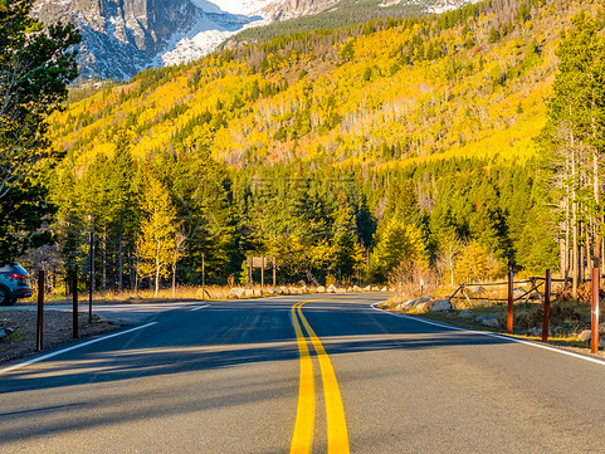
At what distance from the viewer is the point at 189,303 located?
33.5 metres

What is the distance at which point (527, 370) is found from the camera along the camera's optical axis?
8.21 meters

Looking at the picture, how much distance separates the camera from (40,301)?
1104cm

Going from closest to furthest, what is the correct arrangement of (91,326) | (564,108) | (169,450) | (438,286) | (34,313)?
(169,450)
(91,326)
(34,313)
(564,108)
(438,286)

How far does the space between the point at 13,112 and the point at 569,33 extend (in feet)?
97.3

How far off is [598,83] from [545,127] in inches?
551

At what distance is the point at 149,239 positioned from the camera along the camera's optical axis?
2177 inches

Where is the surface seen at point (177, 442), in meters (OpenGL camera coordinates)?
(-0.85, -1.45, -4.46)

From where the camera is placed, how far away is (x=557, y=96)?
39603 mm

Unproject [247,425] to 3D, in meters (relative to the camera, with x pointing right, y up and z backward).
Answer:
(-0.42, -1.49, -4.98)

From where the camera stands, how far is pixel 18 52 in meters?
17.3

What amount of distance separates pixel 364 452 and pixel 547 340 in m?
10.3

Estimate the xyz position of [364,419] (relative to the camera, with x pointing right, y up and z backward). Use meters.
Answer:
(0.47, -1.49, -5.21)

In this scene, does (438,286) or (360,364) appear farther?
(438,286)

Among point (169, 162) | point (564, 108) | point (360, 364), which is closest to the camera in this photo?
point (360, 364)

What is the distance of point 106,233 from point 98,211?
7.43 feet

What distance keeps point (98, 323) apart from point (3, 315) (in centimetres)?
507

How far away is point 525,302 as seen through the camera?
29.6 m

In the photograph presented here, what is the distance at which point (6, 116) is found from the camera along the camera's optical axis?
17.4 meters

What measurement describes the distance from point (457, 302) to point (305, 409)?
2590 cm

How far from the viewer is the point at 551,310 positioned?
74.8 feet

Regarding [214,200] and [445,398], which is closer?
[445,398]

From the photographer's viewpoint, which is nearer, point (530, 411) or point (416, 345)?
point (530, 411)
